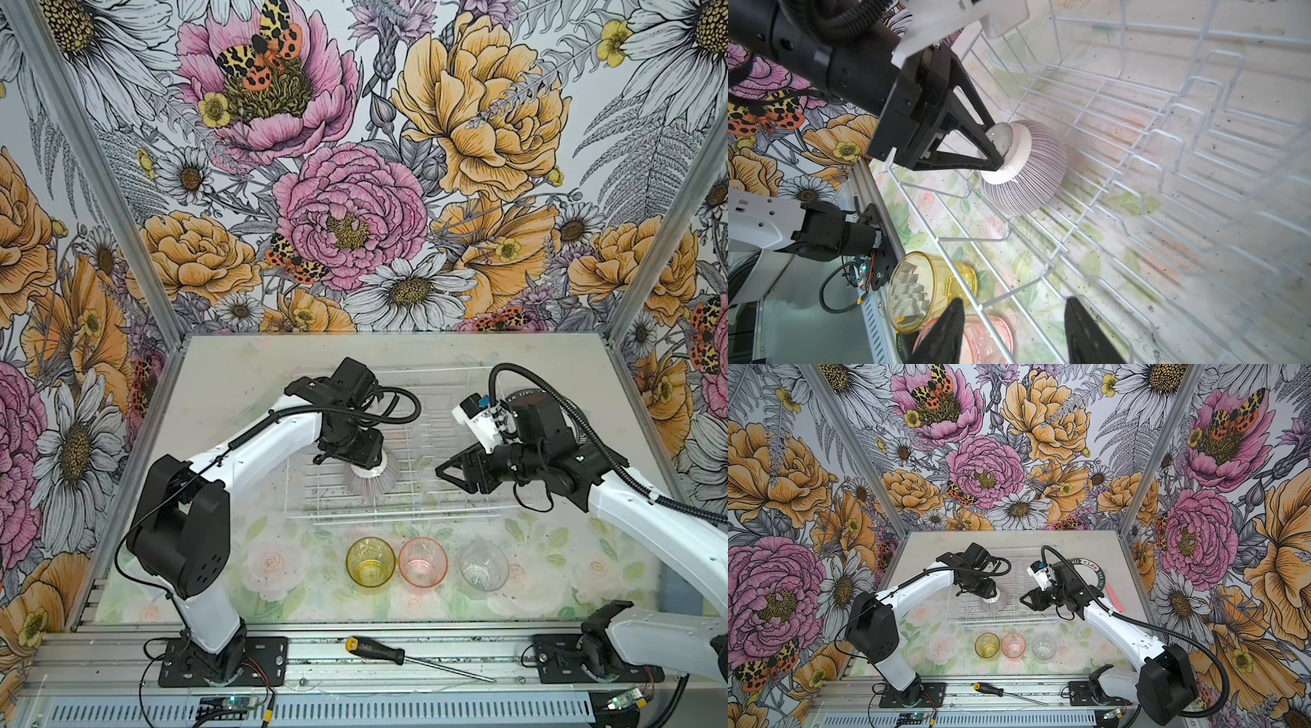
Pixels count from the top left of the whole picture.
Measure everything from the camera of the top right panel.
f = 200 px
Input: What's the along-axis gap between the gripper tips and the ribbed greyish-purple bowl at (1031,176) (m)? Leave out the unit.
Output: 0.129
Input: Exercise: find the lateral displacement from the fingertips to the ribbed greyish-purple bowl at (1031,176). Measure in m.
Output: right: 0.020
